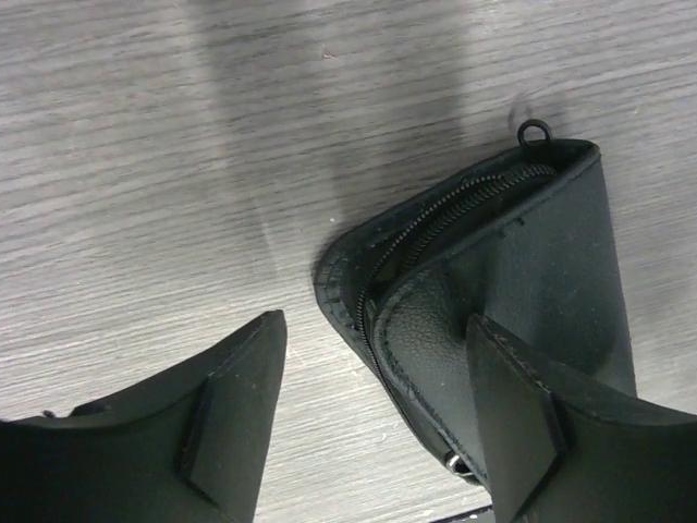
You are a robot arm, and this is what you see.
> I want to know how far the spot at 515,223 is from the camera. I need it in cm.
~13.5 centimeters
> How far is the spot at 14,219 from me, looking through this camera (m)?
~0.137 meters
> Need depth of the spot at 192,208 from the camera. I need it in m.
~0.144 meters
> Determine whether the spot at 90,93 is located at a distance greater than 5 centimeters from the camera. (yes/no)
yes
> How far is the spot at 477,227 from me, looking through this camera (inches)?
~5.5 inches
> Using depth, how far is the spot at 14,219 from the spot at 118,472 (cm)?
~11.0 centimeters
